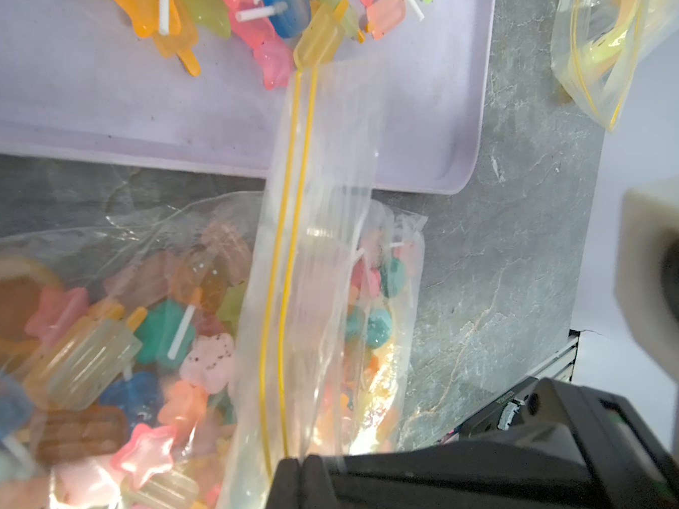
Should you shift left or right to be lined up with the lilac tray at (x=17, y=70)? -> Hmm, left.
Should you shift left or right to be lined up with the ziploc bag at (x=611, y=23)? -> Hmm, right.
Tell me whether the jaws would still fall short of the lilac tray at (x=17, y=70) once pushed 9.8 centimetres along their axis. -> No
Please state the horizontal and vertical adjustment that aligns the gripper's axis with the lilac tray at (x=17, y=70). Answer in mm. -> The gripper should go 77 millimetres left and 96 millimetres up.
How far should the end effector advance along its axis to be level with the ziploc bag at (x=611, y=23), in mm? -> The ziploc bag at (x=611, y=23) is 291 millimetres ahead.
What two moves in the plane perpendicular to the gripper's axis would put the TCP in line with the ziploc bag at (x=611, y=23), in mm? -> Go 276 millimetres right and 144 millimetres up.
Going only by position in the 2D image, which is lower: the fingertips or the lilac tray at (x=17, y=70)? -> The fingertips are lower in the 2D image.
